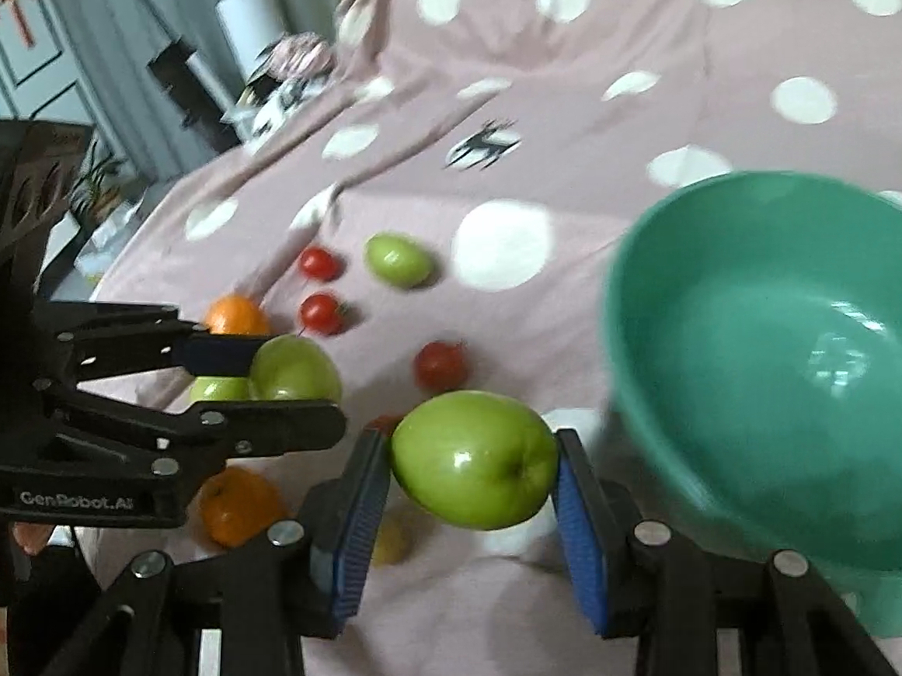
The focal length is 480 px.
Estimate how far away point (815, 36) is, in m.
0.354
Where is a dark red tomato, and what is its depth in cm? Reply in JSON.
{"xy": [316, 262], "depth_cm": 35.5}
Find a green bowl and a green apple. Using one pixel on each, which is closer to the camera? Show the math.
Green bowl: at (821, 378), depth ~ 20.6 cm
Green apple: at (471, 455), depth ~ 10.1 cm
Compare the depths: 10.1 < 20.6
Answer: green apple
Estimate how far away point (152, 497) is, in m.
0.096
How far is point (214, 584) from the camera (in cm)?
6.5
